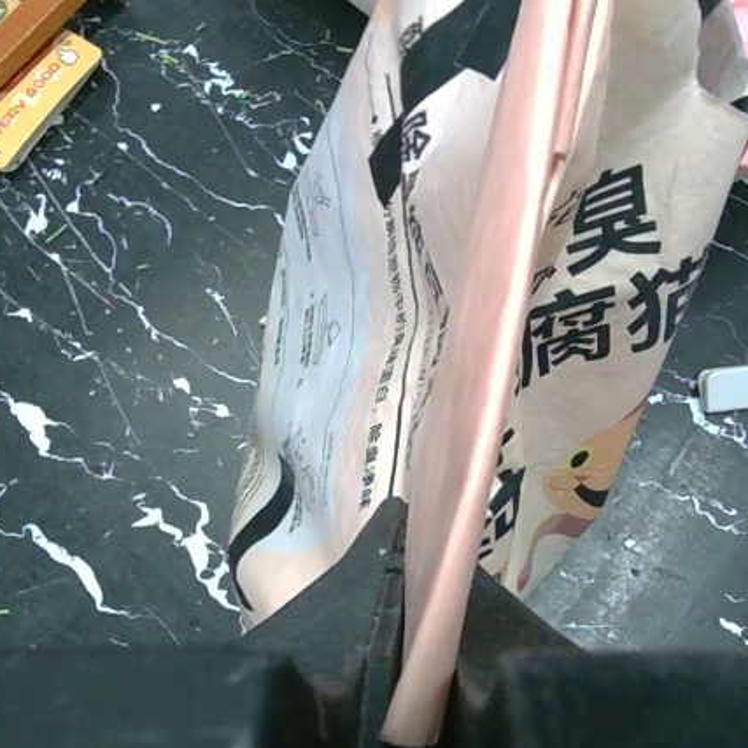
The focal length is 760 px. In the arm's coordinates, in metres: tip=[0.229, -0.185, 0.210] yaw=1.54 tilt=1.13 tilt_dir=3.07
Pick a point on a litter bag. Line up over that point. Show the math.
Litter bag: at (521, 263)
Going straight down, the gripper lands at: (413, 517)
Error right in the image ~ 0.008 m
Error up in the image ~ 0.021 m
Image right, in the arm's axes = (cos(yaw), sin(yaw)) = (cos(1.54), sin(1.54)) = (0.031, 1.000)
Image up, in the arm's axes = (-sin(yaw), cos(yaw)) = (-1.000, 0.031)
Move = error right * image right + error up * image up = 0.008 * (0.031, 1.000) + 0.021 * (-1.000, 0.031) = (-0.021, 0.009) m
New position = tip + move = (0.229, -0.185) + (-0.021, 0.009) = (0.208, -0.176) m
Length of the move = sqrt((-0.021)**2 + 0.009**2) = 0.023 m
Lined up to begin with (within 0.02 m)? 0.023 >= 0.02, so no
